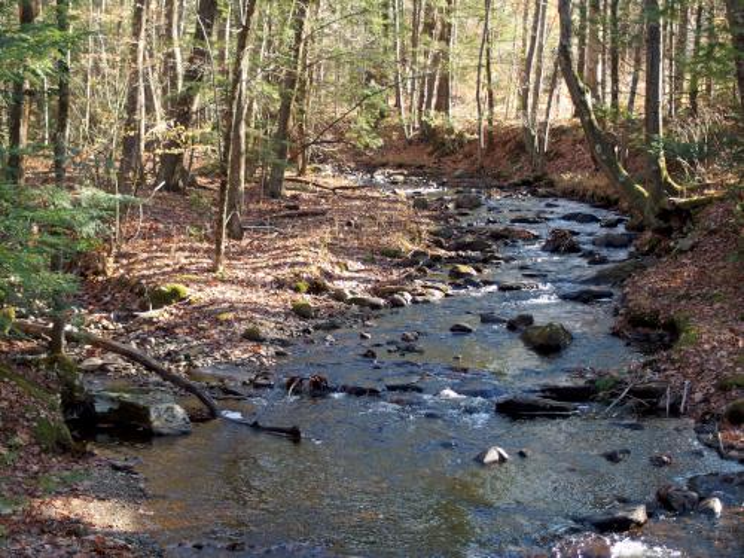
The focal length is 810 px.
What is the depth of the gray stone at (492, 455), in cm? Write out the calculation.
Edges: (475, 458), (508, 454)
Real span ≈ 36.9 cm
Apparent span = √((508 − 475)² + (458 − 454)²) = 33 px
Depth = focal length × real span / apparent span = 810 × 36.9 / 33 = 905.7 cm
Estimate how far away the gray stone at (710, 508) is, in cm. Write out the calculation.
Edges: (698, 507), (723, 507)
Real span ≈ 23.2 cm
Apparent span = 723 − 698 = 25 px
Depth = focal length × real span / apparent span = 810 × 23.2 / 25 = 751.7 cm
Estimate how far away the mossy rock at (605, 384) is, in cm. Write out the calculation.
Edges: (594, 383), (620, 381)
Real span ≈ 35.5 cm
Apparent span = √((620 − 594)² + (383 − 381)²) = 26 px
Depth = focal length × real span / apparent span = 810 × 35.5 / 26 = 1106.0 cm
